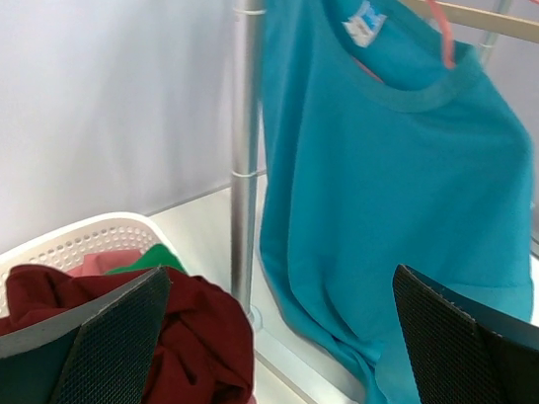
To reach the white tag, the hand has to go right.
